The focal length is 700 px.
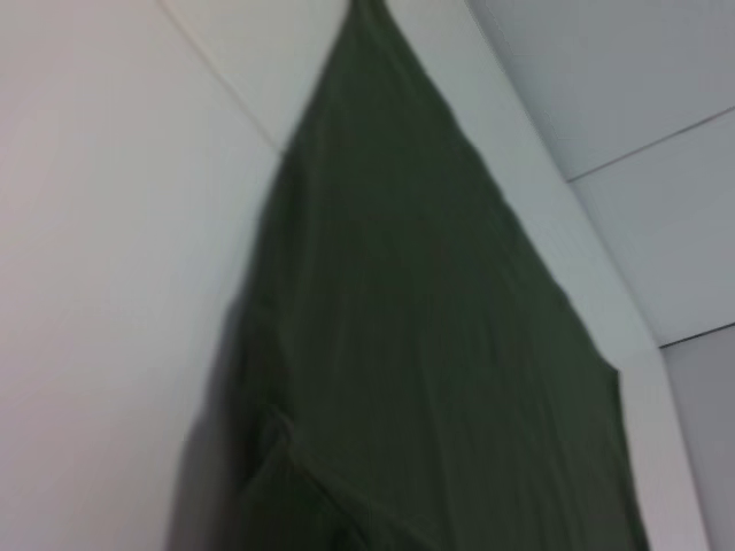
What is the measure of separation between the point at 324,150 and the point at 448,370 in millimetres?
140

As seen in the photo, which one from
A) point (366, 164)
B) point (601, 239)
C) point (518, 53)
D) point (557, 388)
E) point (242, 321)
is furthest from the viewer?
point (601, 239)

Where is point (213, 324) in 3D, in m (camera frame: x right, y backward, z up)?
(-0.050, -0.240, -0.015)

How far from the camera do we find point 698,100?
855 millimetres

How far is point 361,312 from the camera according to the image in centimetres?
33.0

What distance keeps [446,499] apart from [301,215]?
0.151 m

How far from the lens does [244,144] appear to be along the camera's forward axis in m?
0.300

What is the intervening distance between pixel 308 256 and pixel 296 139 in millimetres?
70

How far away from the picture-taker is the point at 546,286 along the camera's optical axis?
2.110 feet

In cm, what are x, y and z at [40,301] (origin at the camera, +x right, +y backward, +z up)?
(-8.4, -18.6, -0.6)

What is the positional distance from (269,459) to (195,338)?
4.7 centimetres

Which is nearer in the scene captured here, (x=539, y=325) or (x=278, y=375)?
(x=278, y=375)

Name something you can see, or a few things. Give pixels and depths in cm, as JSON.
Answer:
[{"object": "shirt", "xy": [425, 344], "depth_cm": 37.8}]

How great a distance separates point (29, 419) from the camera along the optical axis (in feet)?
0.561

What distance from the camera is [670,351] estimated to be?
1097mm

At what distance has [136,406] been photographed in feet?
0.655

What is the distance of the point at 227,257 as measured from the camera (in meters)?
0.261

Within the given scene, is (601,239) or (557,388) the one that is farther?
(601,239)
